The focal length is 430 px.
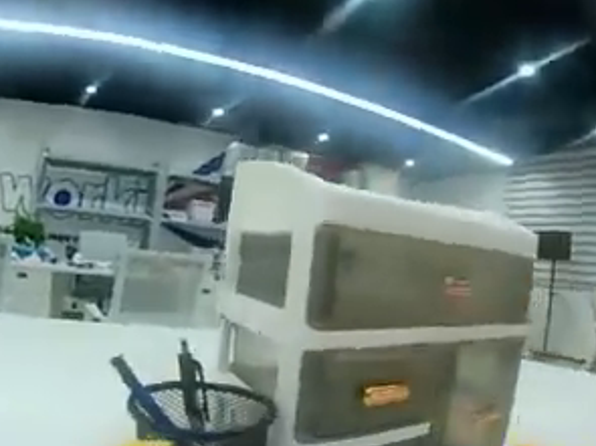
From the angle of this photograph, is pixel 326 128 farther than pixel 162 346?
Yes

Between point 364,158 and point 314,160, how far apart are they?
0.806 meters

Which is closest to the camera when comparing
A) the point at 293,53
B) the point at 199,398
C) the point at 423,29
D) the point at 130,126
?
the point at 199,398

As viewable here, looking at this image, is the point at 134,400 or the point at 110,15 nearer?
the point at 134,400

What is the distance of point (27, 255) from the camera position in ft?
7.836

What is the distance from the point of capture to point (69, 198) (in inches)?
177.55

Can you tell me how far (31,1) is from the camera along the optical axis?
2676 mm

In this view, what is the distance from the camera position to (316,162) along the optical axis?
573.6cm

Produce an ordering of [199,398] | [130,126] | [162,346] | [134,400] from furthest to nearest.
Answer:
[130,126] → [162,346] → [199,398] → [134,400]

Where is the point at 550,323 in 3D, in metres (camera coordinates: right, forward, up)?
(2.881, 4.170, -1.133)

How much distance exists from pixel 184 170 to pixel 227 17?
2573mm

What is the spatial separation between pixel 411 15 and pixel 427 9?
0.146 meters

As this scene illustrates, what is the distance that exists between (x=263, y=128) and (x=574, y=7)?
4.070 metres

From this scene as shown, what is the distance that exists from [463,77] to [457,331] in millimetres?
3828

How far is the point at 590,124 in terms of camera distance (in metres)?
3.774

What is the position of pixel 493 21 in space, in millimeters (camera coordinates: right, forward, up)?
(1401, 2646, 1515)

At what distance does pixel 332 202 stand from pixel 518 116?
460.0 centimetres

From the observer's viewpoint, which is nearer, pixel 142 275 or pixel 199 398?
pixel 199 398

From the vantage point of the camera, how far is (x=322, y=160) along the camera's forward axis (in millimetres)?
5780

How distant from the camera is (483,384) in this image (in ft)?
0.985

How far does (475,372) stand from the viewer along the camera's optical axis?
0.294 m

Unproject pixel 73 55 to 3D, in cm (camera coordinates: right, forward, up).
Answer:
(-234.0, 374.1, 175.2)

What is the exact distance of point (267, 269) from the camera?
283mm
